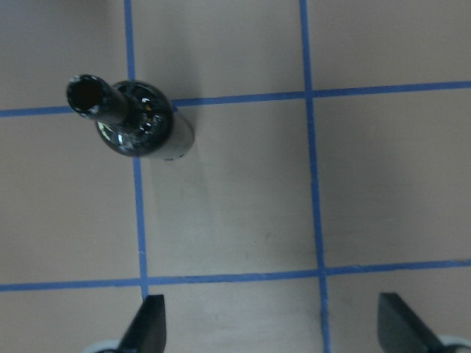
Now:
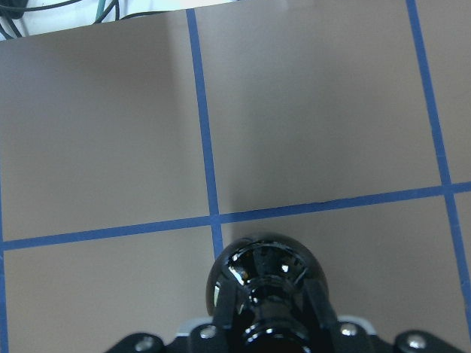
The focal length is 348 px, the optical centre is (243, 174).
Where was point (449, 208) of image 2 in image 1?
[308, 109]
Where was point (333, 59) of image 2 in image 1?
out of view
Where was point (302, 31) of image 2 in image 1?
out of view
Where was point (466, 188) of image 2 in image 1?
[322, 94]
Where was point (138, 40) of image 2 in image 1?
out of view
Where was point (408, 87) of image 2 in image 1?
[289, 13]
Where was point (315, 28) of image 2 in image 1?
out of view
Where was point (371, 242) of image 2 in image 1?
[248, 130]
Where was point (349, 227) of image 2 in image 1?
[233, 118]
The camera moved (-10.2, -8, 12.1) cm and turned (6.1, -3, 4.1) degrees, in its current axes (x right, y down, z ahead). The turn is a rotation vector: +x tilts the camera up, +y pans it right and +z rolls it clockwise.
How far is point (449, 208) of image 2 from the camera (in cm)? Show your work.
Match in image 1: (308, 109)
Lens distortion: small
Without the rotation = (308, 109) rotated by (-6.1, 3, -4.1) degrees = (322, 141)
Disparity in x = 322 - 449 = -127 px
Pixels from centre = 322 - 243 = 79 px
Depth = (focal length · move right - pixels from centre · move ahead) / disparity = (348 · (-10.2) - 79 · 12.1) / (-127) = (-3549.6 - 955.9) / (-127) = -4505.5 / (-127) = 35.5 cm
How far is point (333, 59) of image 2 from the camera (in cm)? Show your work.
Match in image 1: out of view, so can't triangulate
Depth by eye ≈ 37.9 cm
